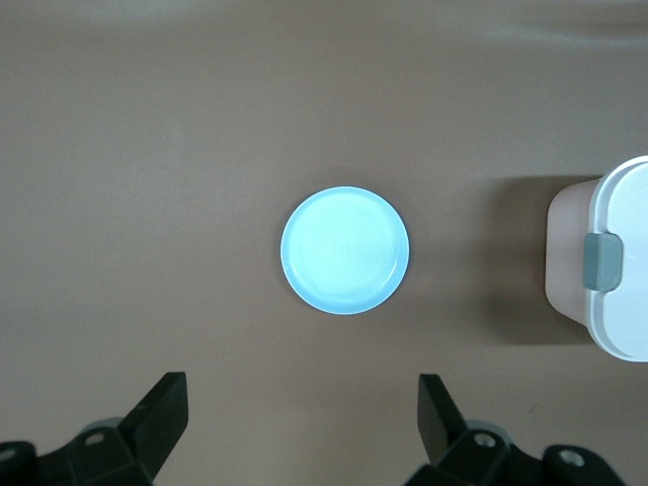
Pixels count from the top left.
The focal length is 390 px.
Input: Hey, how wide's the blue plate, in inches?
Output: Maybe 7.3 inches.
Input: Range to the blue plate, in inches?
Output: The blue plate sits about 22.8 inches away.
